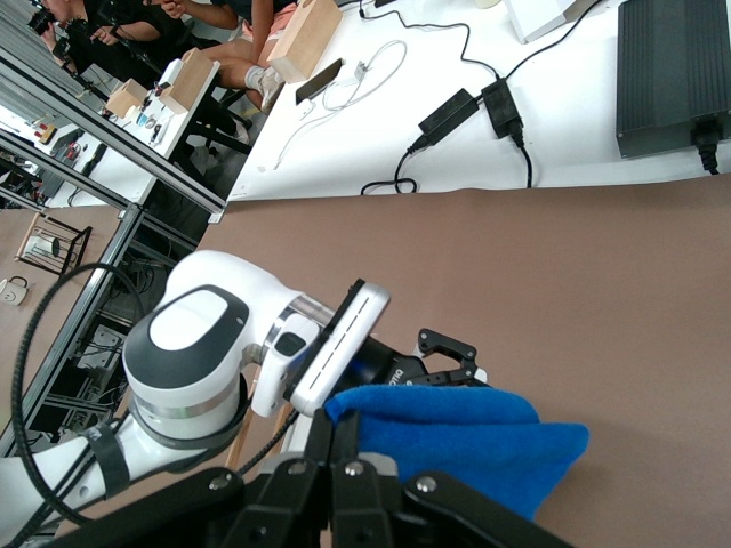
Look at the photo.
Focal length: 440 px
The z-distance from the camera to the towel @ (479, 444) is 0.18 meters.
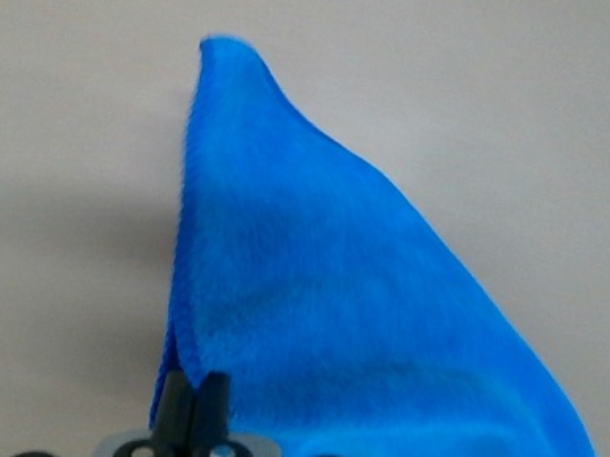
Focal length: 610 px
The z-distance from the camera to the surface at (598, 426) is 0.36 meters.
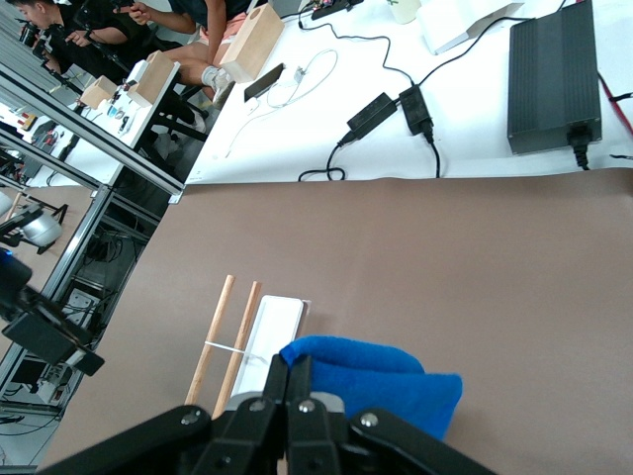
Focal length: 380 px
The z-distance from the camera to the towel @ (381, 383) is 0.17 meters.
